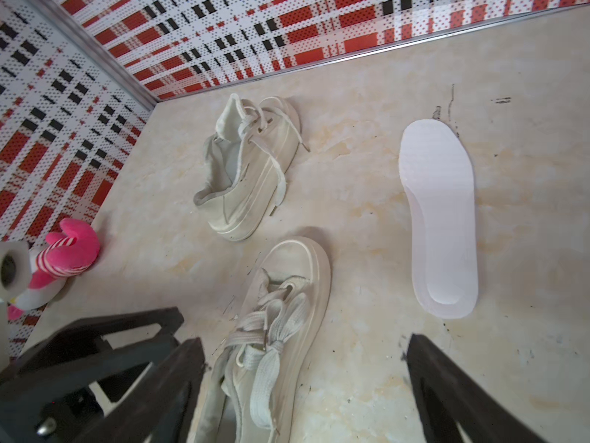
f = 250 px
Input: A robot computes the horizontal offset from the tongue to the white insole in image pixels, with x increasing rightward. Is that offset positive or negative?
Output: positive
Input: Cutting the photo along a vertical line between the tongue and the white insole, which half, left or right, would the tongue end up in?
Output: left
